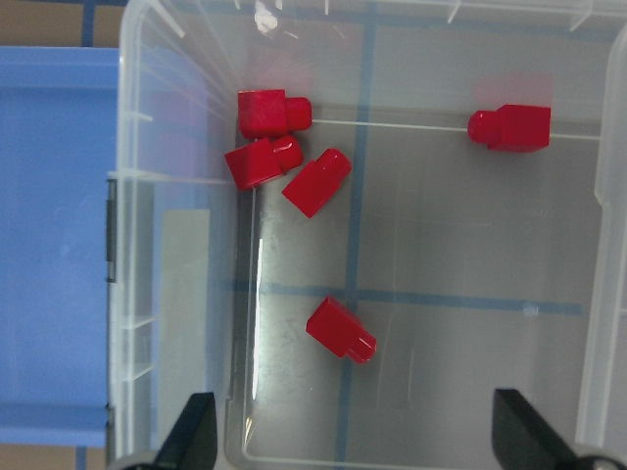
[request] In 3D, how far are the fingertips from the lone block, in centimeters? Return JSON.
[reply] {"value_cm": 21.1}
